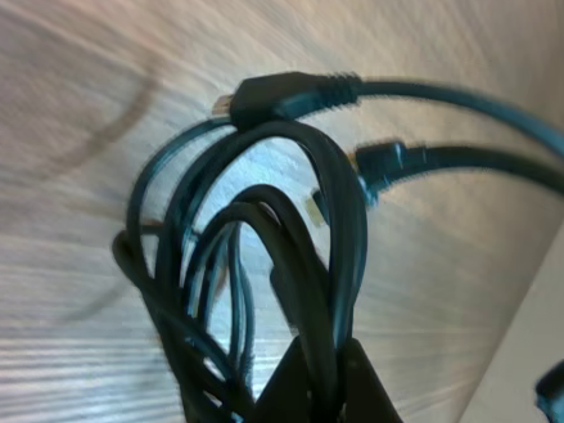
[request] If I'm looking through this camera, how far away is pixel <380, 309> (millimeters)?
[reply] 398 millimeters.
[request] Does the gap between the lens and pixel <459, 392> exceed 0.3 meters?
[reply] Yes.
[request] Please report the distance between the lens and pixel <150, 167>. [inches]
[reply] 7.5 inches.
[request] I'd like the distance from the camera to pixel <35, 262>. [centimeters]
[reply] 18.5 centimeters.
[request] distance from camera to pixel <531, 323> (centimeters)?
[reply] 75.5 centimeters.
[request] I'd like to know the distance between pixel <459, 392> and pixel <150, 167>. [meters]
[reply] 0.728 meters.
